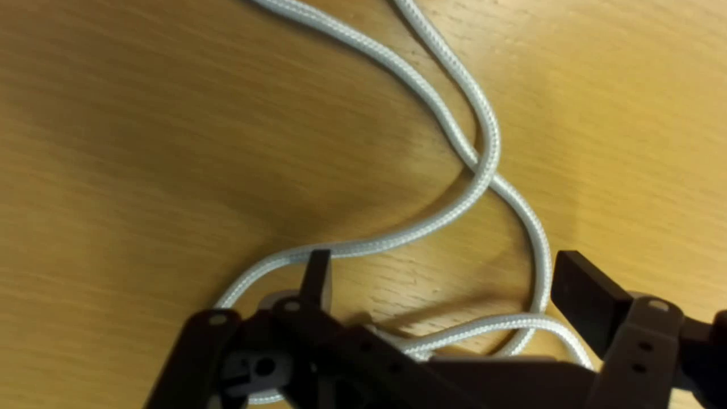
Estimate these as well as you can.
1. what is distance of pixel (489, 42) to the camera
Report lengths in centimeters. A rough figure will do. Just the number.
16
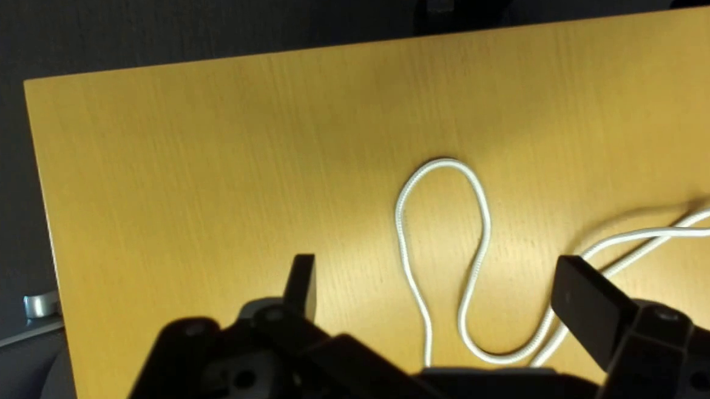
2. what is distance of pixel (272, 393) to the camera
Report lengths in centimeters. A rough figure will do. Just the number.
11
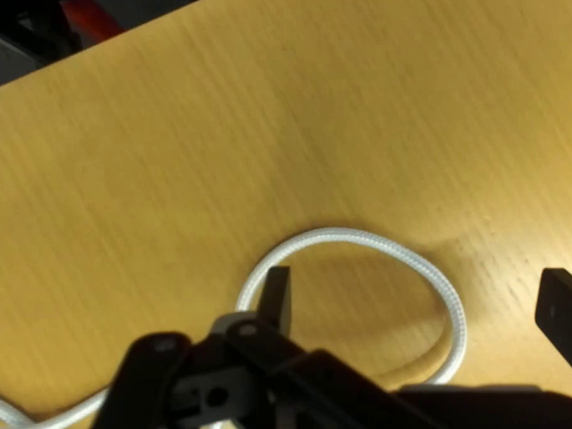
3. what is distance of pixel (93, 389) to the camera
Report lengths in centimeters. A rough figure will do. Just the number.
23
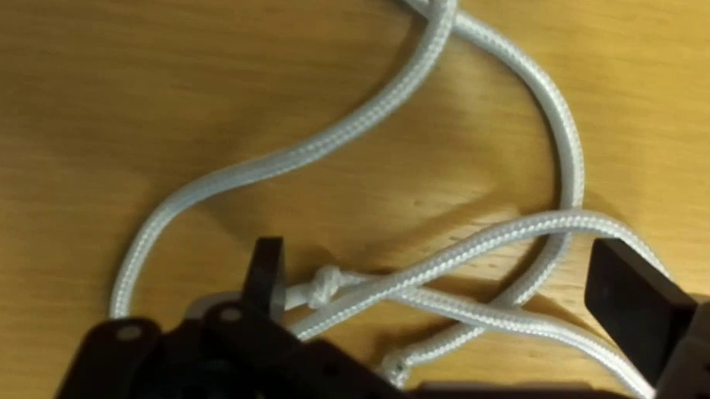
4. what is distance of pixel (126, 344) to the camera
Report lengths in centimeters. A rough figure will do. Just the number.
10
